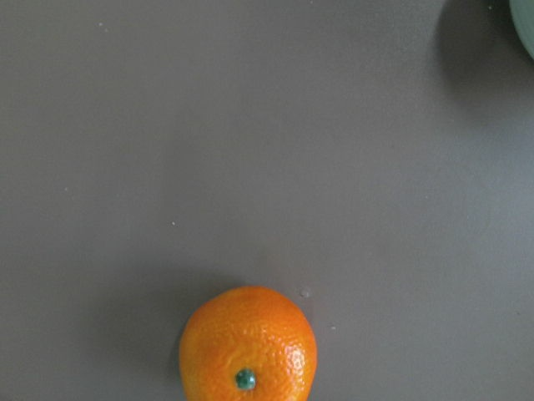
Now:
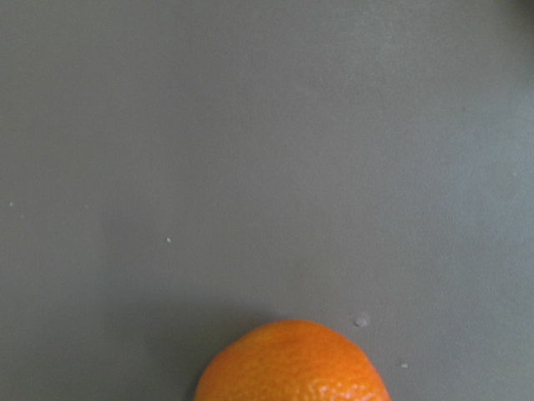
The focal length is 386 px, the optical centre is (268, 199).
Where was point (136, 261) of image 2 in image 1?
[148, 237]
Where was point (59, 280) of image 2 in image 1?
[92, 245]
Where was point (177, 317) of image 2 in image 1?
[174, 279]
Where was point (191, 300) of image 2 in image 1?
[185, 267]
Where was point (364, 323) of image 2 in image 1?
[307, 295]
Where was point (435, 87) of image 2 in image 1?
[374, 129]
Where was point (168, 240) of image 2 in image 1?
[173, 223]
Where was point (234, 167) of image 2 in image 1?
[224, 175]
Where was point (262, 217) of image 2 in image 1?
[240, 213]
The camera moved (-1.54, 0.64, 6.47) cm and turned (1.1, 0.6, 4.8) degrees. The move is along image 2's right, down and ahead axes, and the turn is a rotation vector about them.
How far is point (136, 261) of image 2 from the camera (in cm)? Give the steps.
Same point in image 1: (148, 237)
Lens distortion: small
Without the rotation = (148, 237) rotated by (-1.1, -0.6, -4.8) degrees = (147, 255)
Disparity in x = 147 - 136 = 11 px
Pixels from centre = 147 - 268 = -121 px
Depth = (focal length * move right - pixels from centre * move ahead) / disparity = (386 * (-1.54) - (-121) * 6.47) / 11 = (-594.44 - (-782.87)) / 11 = 188.43 / 11 = 17.1 cm
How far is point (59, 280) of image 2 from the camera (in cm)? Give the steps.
Same point in image 1: (92, 245)
Lens distortion: small
Without the rotation = (92, 245) rotated by (-1.1, -0.6, -4.8) degrees = (91, 268)
Disparity in x = 91 - 59 = 32 px
Pixels from centre = 91 - 268 = -177 px
Depth = (focal length * move right - pixels from centre * move ahead) / disparity = (386 * (-1.54) - (-177) * 6.47) / 32 = (-594.44 - (-1145.19)) / 32 = 550.75 / 32 = 17.2 cm
